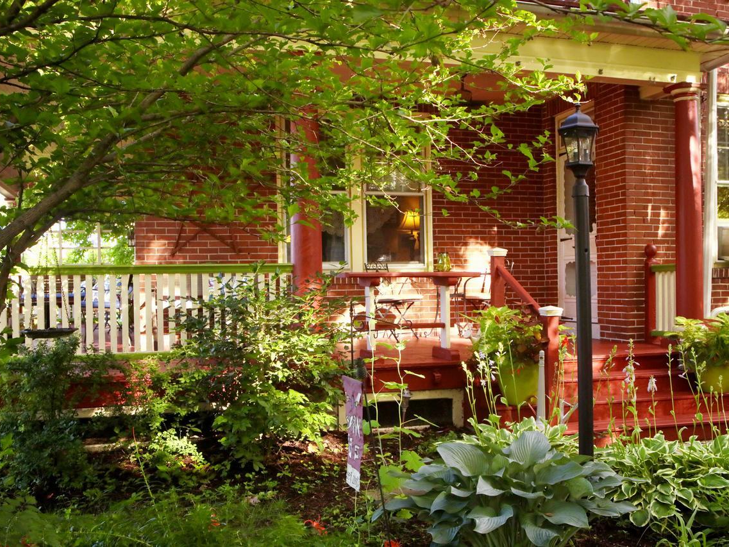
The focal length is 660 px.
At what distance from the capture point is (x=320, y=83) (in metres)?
2.89

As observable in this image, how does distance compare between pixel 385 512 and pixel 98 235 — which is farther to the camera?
pixel 98 235

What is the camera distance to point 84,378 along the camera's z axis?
15.8 feet

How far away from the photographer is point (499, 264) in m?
6.35

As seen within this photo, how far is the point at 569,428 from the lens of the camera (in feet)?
18.0

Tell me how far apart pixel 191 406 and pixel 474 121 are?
4.80m

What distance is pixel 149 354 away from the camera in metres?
5.66

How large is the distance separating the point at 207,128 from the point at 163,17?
84 cm

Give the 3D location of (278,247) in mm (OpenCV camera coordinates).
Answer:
(-1026, -314, 7856)

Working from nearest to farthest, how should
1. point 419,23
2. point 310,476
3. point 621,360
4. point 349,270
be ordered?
point 419,23 → point 310,476 → point 621,360 → point 349,270

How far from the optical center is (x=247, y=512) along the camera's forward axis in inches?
144

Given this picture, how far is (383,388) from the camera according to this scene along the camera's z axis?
560cm

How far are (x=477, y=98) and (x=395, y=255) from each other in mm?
2297

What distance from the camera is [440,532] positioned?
3.11 metres

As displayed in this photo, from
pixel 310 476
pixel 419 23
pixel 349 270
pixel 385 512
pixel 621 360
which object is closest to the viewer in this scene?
pixel 419 23

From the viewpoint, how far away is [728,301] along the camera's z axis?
7876mm

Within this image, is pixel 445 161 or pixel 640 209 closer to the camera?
pixel 640 209

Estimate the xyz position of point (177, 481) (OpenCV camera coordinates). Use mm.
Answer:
(-1375, 1531, 4830)

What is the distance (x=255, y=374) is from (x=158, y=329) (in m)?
1.47

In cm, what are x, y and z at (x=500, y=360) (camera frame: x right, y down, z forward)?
(107, 68, 518)

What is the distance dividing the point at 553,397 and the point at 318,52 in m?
3.36

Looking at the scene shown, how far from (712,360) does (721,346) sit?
0.50 ft

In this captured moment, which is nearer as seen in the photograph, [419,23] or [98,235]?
[419,23]
